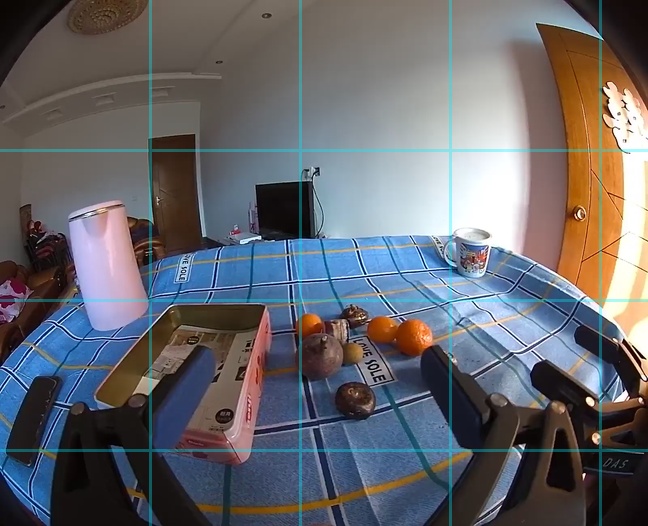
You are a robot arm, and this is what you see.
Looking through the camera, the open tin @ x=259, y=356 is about 244 millimetres away.
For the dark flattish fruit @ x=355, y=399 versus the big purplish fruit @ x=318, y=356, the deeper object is the big purplish fruit.
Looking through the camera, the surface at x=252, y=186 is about 2607 millimetres away.
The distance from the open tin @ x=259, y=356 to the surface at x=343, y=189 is 1621 millimetres.
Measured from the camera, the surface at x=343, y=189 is 1684 millimetres away.
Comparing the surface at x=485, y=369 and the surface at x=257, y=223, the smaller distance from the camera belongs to the surface at x=485, y=369.
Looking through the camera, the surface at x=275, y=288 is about 468 millimetres away.
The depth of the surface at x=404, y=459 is 149 millimetres.
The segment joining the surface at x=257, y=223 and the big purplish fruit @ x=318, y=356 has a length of 2346 millimetres.
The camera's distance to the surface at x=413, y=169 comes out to 1252 millimetres.
